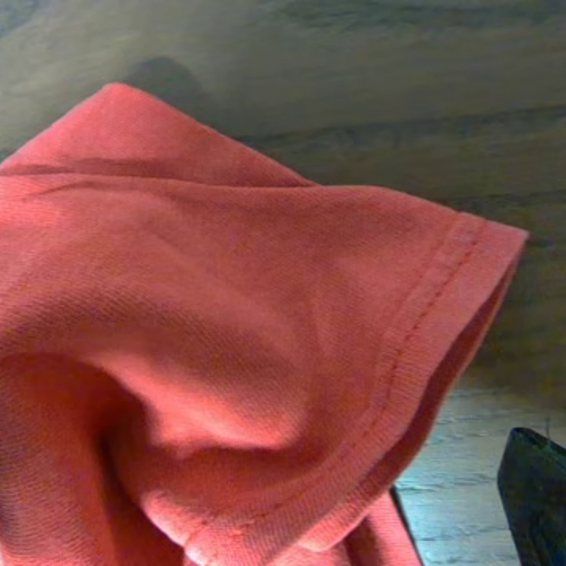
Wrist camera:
Say the move that gets the fingers lined up with the orange cloth seen at <192, 321>. Answer in a sentence.
=> Shift it 0.4 inches to the left and 0.9 inches up.
would 1 inch of forward travel leave the gripper short of the orange cloth seen at <192, 321>
Yes or no?
=> no
